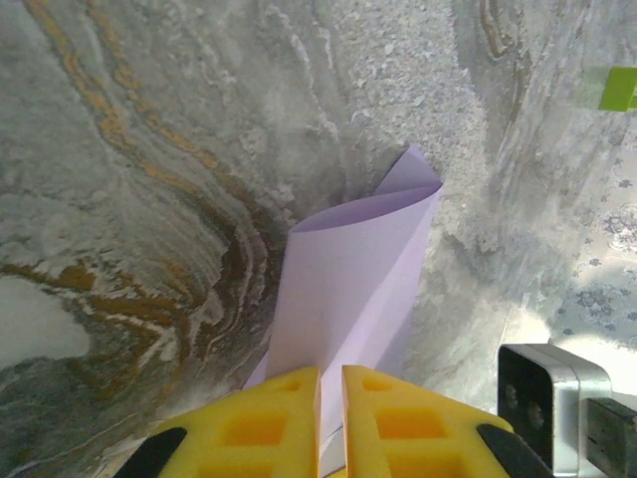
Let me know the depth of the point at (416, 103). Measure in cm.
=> I'd estimate 12.1 cm.
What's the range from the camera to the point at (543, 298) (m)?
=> Roughly 0.409 m from the viewpoint.
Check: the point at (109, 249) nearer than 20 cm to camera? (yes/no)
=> Yes
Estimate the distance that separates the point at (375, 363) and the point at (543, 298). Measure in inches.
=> It comes to 14.3 in.
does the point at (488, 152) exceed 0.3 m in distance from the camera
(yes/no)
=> No
